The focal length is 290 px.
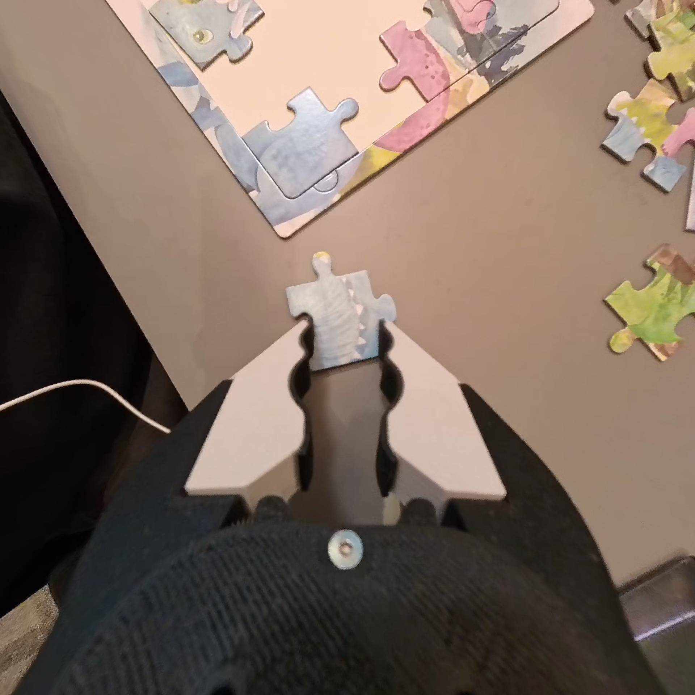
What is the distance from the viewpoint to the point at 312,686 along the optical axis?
1.46 inches

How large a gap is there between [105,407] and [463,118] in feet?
0.89

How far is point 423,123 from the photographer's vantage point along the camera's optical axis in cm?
16.2

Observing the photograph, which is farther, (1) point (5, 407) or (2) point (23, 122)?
(2) point (23, 122)

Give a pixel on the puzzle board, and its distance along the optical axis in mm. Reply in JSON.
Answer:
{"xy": [376, 161], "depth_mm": 161}

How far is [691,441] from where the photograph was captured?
156 mm

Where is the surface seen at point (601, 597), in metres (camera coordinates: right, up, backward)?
(0.042, -0.041, -0.048)

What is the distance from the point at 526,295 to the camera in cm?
16.0

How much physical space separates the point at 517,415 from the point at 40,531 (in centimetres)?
29.6

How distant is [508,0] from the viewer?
16.3 cm

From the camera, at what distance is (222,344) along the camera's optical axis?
160mm

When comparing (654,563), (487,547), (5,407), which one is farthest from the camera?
(654,563)

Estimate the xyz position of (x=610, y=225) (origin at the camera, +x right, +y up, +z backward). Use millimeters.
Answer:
(145, 67, -161)

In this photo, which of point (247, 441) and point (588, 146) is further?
point (588, 146)

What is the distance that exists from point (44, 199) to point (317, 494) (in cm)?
20.8

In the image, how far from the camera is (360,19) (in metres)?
0.16

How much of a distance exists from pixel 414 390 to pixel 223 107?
18.7 cm

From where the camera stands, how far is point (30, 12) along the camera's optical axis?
164 millimetres

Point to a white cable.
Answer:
[82,382]
